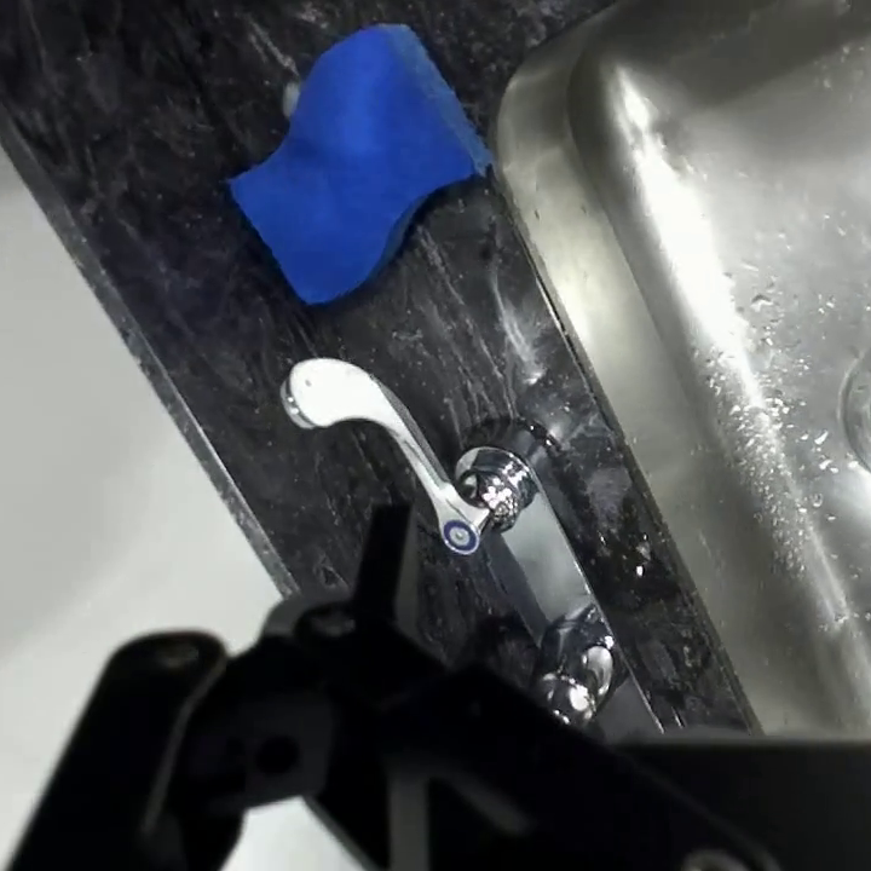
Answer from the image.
The estimated width of the blue sponge is 6.8 centimeters.
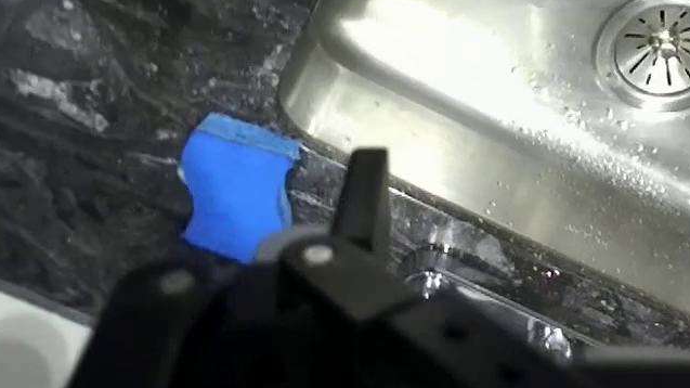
The estimated width of the blue cloth is 8.0 centimeters.
